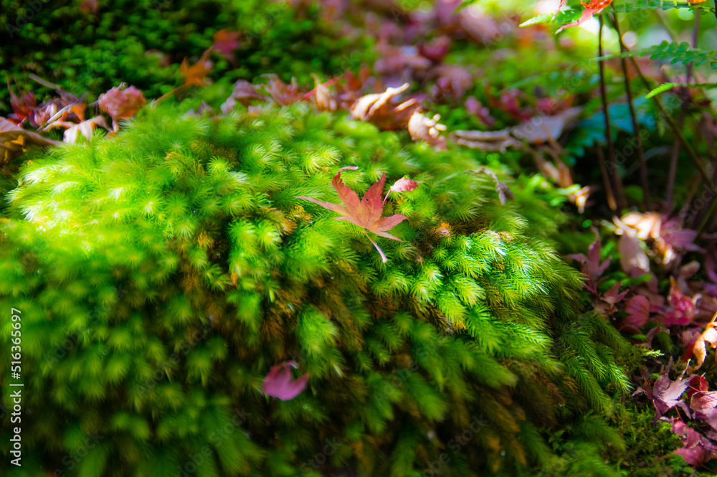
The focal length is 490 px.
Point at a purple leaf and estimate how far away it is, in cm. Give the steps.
Position in the image: (284, 381)
Edge pixels: (262, 385), (308, 378)
Size in the image = √((308 − 262)² + (385 − 378)²) = 47 px
True size ≈ 1.8 cm
Distance = focal length × true size / size in the image = 490 × 1.8 / 47 = 18.8 cm
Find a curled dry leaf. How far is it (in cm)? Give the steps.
Position in the image: (520, 132)
Edge pixels: (459, 143), (579, 115)
Size in the image = √((579 − 459)² + (143 − 115)²) = 123 px
True size ≈ 8.4 cm
Distance = focal length × true size / size in the image = 490 × 8.4 / 123 = 33.5 cm
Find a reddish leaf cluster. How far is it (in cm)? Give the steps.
Position in the image: (366, 206)
Edge pixels: (296, 196), (405, 219)
Size in the image = √((405 − 296)² + (219 − 196)²) = 111 px
True size ≈ 4.8 cm
Distance = focal length × true size / size in the image = 490 × 4.8 / 111 = 21.2 cm
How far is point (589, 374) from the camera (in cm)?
21.4
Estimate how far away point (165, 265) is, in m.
0.197
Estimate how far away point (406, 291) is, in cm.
21.1
